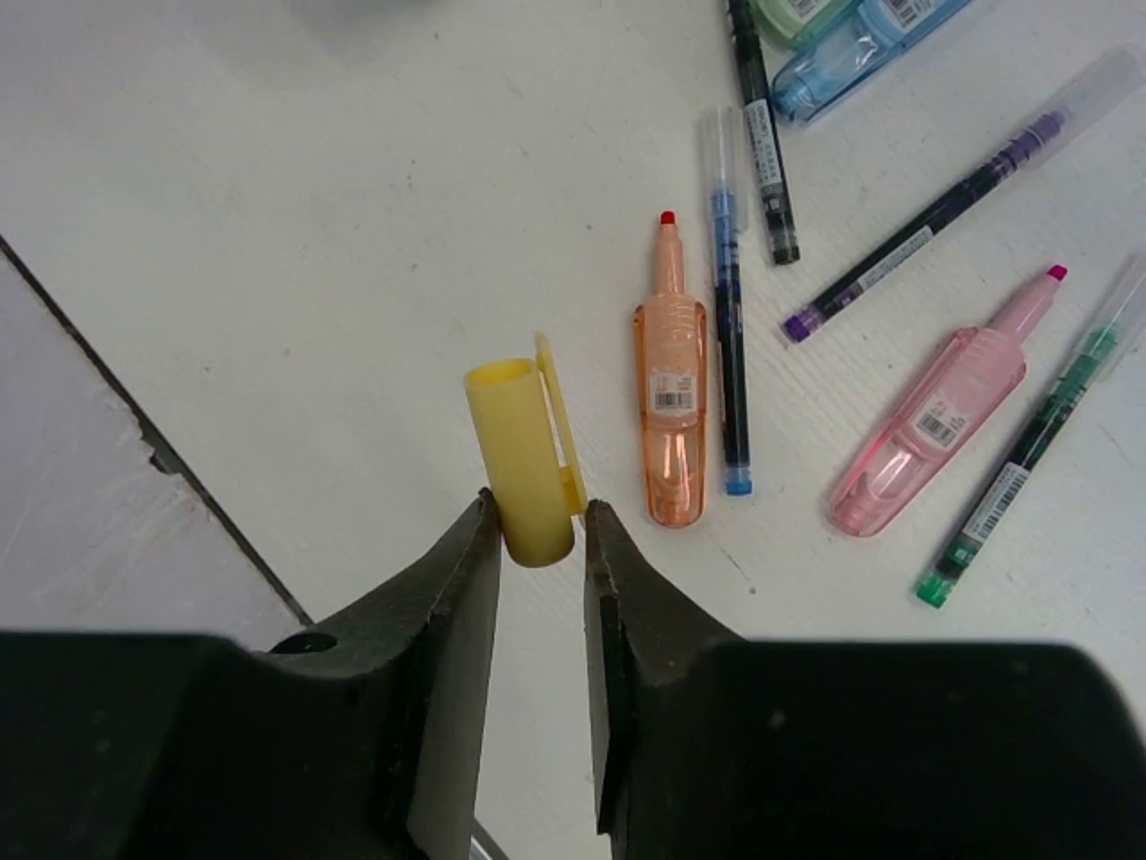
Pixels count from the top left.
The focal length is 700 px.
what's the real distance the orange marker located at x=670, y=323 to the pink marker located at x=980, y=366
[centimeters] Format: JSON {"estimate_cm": 10.8}
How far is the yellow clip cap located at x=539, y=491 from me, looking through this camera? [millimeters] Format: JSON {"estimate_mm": 135}
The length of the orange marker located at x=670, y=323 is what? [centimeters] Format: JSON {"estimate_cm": 11.6}
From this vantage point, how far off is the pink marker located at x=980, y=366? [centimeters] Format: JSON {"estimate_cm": 24.0}
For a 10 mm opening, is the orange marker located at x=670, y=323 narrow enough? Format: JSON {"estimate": false}
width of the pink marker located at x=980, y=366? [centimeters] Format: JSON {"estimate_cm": 2.5}
